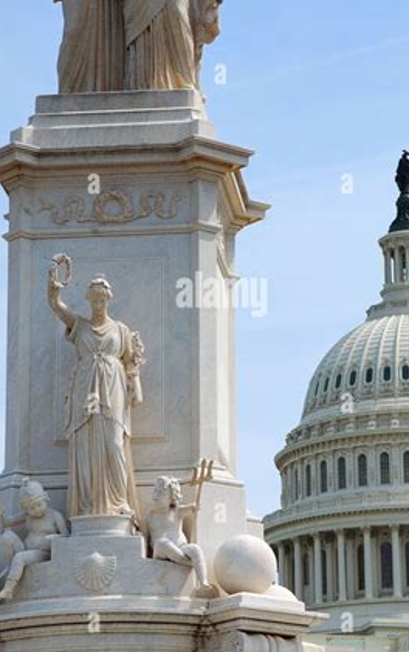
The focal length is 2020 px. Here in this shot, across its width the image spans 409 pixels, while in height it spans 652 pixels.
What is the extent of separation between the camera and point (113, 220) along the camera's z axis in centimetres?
2137

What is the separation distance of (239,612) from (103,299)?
137 inches

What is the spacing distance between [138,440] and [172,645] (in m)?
2.45

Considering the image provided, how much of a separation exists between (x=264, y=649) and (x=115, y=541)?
6.01 feet

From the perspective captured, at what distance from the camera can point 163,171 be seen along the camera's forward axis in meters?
21.4

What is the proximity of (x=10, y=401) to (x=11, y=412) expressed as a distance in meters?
0.14

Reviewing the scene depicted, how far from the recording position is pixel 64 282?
67.0 ft

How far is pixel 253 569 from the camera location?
1927 centimetres

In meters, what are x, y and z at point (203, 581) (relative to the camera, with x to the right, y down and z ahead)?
(-0.01, 2.45, 19.37)

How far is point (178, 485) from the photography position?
19903mm

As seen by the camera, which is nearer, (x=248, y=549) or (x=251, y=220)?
(x=248, y=549)

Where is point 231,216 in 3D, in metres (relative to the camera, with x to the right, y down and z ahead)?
(0.31, -1.24, 22.82)

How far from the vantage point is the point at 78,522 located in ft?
64.9

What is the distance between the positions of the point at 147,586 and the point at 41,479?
1.95 metres

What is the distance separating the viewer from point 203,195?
21.2 meters

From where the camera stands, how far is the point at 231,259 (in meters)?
22.7

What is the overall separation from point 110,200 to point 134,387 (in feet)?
7.63

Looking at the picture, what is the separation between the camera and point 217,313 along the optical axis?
21172 millimetres

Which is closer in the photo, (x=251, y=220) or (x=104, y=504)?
(x=104, y=504)

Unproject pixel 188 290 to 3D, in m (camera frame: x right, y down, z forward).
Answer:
(-0.17, -0.37, 20.97)
